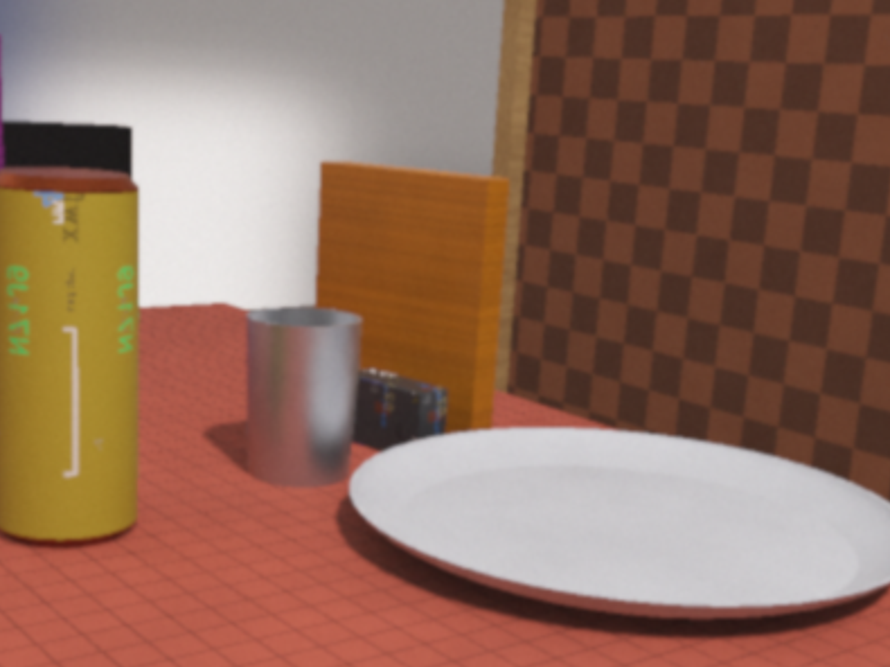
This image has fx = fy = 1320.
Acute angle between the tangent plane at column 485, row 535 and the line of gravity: 90 deg
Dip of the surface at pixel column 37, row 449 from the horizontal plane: 90 deg
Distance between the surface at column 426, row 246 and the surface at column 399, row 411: 81 mm
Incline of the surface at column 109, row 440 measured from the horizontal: 90 deg
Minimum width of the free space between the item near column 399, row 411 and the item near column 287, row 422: 31 mm
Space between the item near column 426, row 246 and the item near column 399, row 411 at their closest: 8 mm
